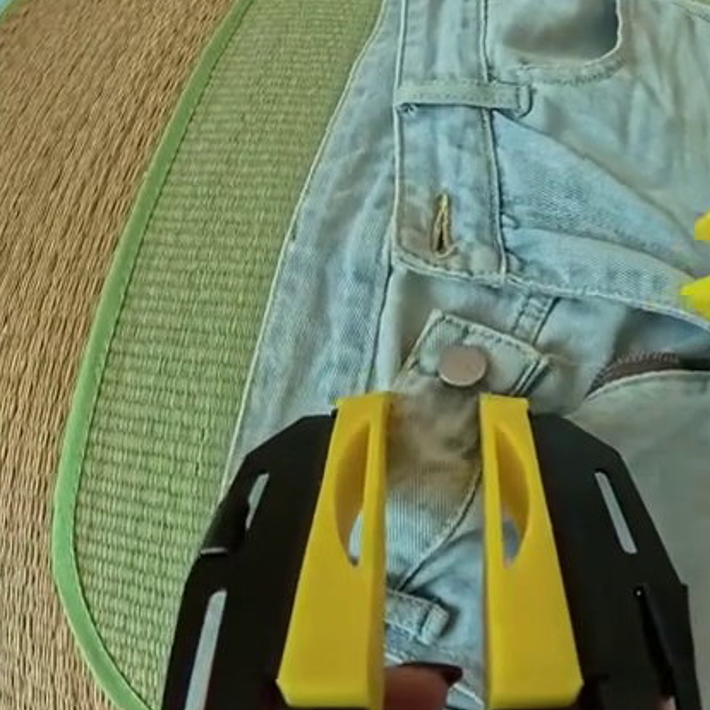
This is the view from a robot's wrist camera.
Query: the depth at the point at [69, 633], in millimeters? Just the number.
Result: 194
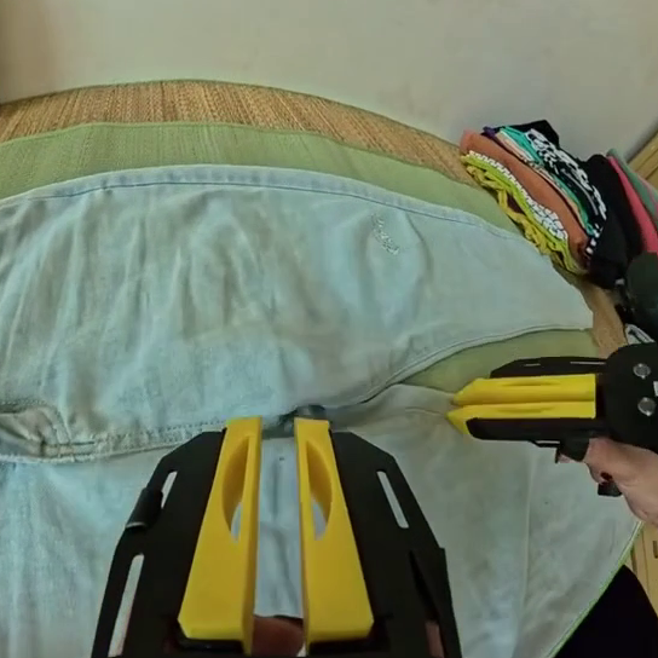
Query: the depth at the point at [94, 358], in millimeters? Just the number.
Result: 206
